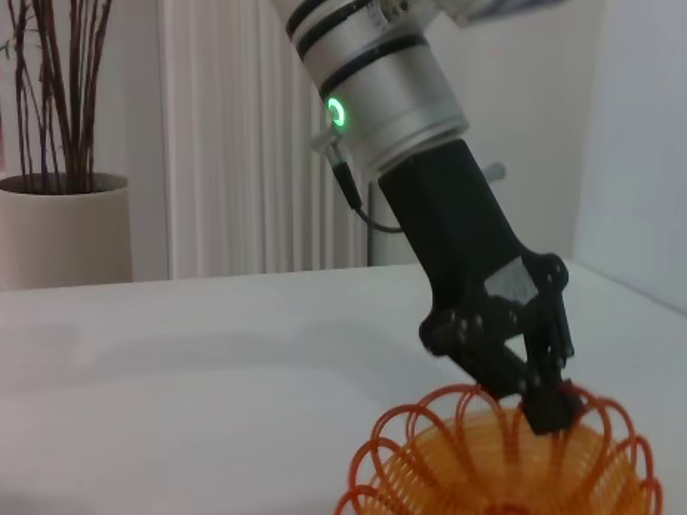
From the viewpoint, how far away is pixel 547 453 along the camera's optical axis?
39.4 centimetres

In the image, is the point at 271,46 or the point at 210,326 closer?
the point at 210,326

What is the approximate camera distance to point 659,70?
0.72 m

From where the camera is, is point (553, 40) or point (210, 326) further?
point (553, 40)

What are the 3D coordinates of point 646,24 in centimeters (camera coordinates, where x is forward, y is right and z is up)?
(73.6, 25.0, 19.3)

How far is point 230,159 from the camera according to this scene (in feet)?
5.66

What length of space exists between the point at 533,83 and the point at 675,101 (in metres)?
0.45

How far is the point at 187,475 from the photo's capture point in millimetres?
456

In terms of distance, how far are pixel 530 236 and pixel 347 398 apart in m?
0.70

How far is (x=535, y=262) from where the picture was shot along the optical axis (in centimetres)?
37.2

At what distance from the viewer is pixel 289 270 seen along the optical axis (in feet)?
5.99

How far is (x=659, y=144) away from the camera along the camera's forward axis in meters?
0.73

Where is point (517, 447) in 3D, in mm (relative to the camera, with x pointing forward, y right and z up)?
(398, 78, -86)

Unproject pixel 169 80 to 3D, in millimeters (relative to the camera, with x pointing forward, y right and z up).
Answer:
(1648, -311, 317)

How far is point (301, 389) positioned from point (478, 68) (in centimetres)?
85.4

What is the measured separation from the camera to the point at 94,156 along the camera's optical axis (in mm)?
2373

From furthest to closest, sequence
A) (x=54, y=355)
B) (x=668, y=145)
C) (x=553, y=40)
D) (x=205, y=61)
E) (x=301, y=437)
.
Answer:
(x=205, y=61) > (x=553, y=40) > (x=668, y=145) > (x=54, y=355) > (x=301, y=437)

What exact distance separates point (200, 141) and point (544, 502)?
1406 millimetres

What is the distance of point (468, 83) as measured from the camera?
1338 mm

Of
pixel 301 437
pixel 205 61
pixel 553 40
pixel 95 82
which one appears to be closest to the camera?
pixel 301 437

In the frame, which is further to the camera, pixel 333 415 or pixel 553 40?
pixel 553 40

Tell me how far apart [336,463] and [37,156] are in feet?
7.00
